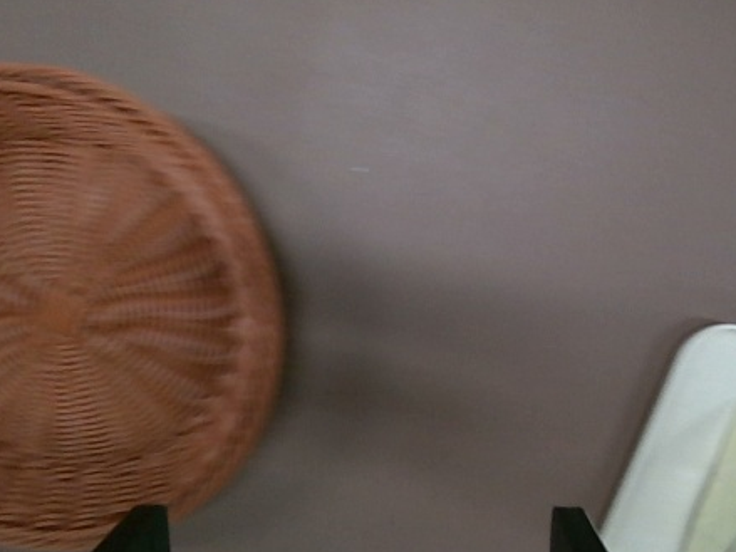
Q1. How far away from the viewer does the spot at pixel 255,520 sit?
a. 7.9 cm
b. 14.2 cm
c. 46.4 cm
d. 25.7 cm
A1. c

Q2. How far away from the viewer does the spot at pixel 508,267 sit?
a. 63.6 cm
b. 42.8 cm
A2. b

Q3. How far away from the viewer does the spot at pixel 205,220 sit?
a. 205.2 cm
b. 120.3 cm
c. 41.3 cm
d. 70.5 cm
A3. c

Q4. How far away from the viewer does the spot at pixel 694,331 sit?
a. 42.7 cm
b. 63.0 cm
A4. a

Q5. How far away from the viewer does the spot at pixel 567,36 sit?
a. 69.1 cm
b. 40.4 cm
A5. b

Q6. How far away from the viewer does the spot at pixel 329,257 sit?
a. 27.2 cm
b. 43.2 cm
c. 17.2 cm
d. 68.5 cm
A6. b

